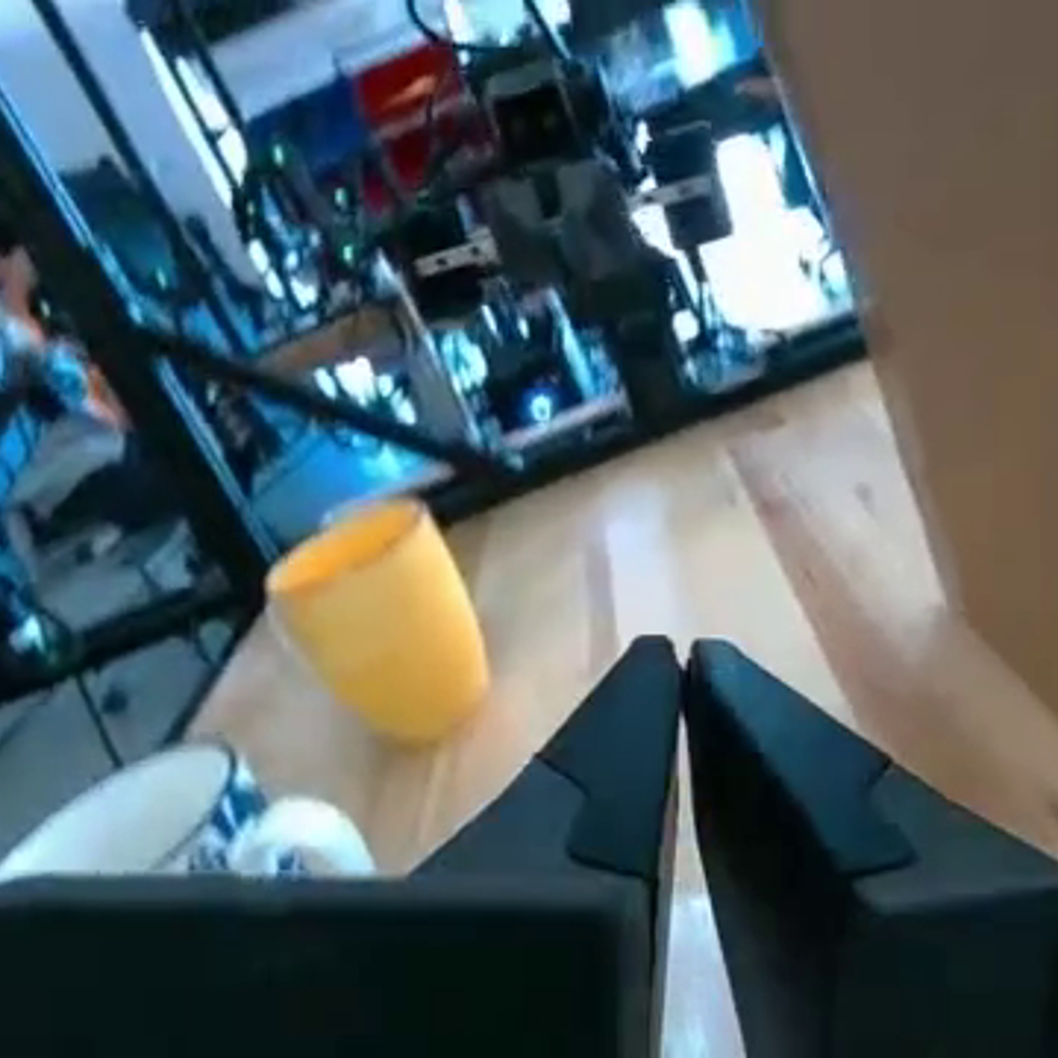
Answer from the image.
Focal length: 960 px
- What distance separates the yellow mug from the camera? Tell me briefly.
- Roughly 0.440 m.
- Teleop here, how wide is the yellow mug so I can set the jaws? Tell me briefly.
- It's about 0.082 m across.
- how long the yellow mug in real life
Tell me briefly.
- My estimate is 0.124 m.
